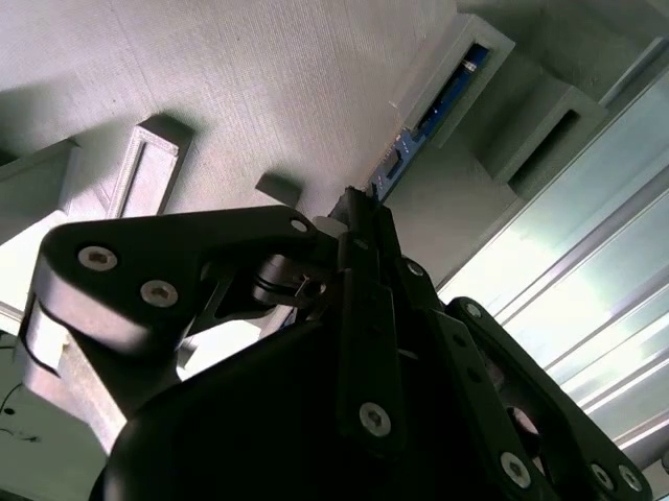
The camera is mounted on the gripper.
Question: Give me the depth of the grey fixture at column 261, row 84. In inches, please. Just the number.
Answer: 5.8

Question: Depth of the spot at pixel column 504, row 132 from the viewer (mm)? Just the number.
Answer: 148

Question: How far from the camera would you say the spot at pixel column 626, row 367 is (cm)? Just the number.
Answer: 21.0

